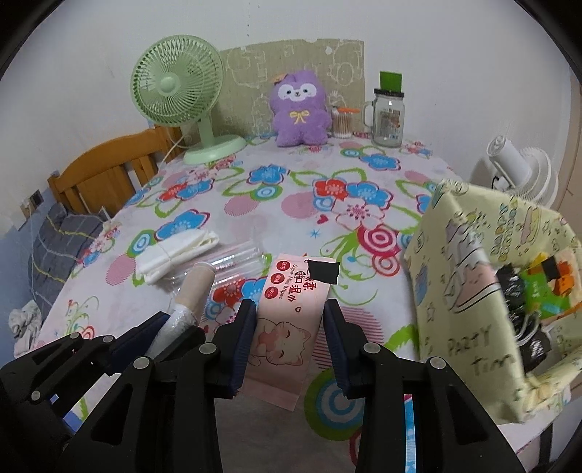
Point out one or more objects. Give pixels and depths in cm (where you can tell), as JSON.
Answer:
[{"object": "yellow fabric storage bin", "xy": [473, 291], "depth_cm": 8.0}, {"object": "white fan", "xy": [519, 171]}]

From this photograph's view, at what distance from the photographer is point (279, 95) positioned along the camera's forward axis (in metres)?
0.441

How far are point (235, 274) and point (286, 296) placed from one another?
0.306 feet

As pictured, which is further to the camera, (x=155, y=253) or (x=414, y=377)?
(x=155, y=253)

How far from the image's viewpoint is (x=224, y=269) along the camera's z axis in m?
0.201

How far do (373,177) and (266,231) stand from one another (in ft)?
0.689

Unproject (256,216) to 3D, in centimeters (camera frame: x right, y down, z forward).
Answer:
(-4.2, -4.2, 28.6)

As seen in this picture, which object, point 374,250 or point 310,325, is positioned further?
point 374,250

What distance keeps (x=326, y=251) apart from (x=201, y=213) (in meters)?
0.194

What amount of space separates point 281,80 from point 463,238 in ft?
1.806

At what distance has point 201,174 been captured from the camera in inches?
16.74

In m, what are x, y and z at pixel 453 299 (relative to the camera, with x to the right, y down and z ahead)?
(0.091, 0.028, 0.098)

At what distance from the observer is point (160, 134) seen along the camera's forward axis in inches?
21.42

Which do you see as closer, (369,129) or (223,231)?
(223,231)

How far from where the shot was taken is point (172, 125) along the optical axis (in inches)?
15.35

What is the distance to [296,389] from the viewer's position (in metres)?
0.100

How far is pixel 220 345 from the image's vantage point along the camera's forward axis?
80 millimetres

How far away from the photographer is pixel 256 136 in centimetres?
58.4
